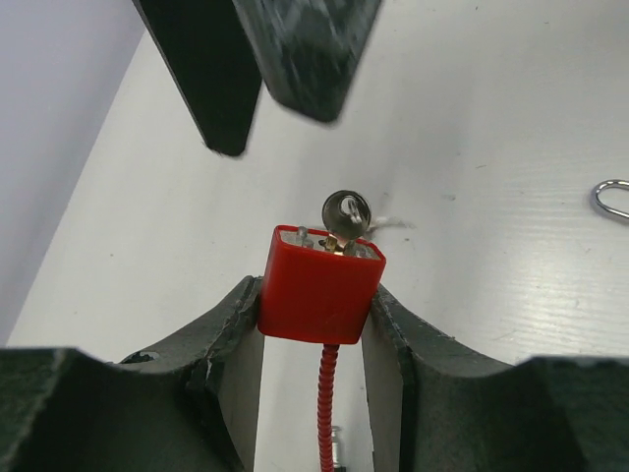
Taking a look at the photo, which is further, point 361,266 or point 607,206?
point 607,206

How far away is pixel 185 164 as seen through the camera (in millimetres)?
436

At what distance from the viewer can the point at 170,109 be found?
494 millimetres

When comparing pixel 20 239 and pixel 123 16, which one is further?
pixel 123 16

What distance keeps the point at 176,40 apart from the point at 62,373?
0.128m

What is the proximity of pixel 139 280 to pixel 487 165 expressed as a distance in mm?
345

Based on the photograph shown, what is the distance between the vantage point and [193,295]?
1.169 ft

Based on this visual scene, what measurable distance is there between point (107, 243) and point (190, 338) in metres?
0.425

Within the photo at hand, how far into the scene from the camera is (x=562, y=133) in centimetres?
25.2

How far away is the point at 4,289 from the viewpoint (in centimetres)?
49.8

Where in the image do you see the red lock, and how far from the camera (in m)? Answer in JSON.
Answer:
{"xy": [320, 290], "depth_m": 0.111}

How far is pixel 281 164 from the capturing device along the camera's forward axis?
1.193 feet

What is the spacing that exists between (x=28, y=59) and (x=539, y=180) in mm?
631

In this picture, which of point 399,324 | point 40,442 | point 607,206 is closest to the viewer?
point 40,442

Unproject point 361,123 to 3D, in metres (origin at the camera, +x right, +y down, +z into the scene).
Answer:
(0.040, -0.102, 0.336)

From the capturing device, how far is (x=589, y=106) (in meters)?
0.250

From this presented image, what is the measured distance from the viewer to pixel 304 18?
62mm

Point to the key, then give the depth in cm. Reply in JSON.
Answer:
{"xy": [347, 210], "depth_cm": 10.8}

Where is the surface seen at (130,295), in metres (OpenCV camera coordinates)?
(-0.192, 0.058, 0.398)
